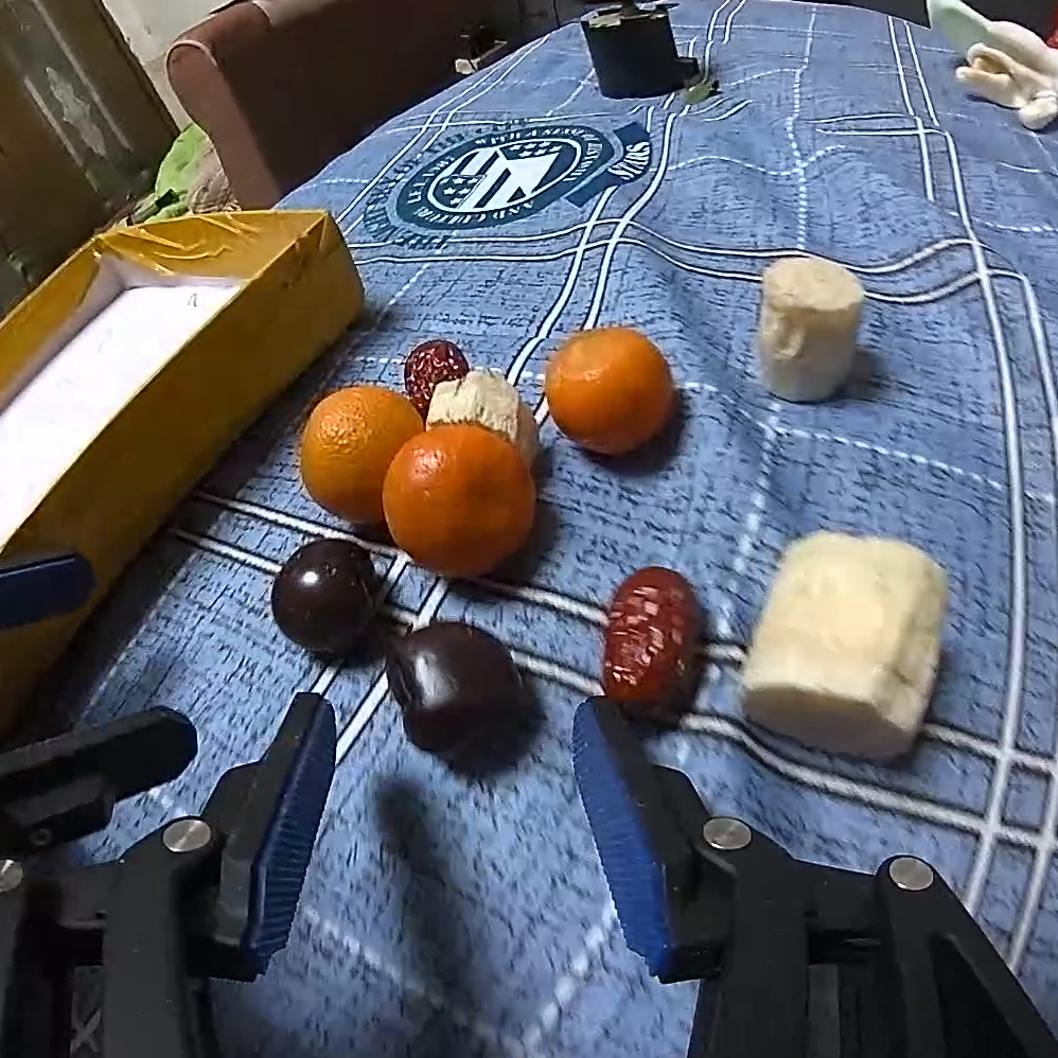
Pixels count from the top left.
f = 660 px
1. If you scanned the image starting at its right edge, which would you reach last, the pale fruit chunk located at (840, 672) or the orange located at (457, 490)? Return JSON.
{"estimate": "the orange"}
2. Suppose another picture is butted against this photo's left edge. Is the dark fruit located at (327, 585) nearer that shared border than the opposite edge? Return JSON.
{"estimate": "yes"}
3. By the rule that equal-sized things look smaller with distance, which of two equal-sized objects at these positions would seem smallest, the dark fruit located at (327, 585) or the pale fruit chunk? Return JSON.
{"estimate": "the dark fruit"}
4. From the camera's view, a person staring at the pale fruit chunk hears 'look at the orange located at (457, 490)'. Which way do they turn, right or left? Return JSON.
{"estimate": "left"}
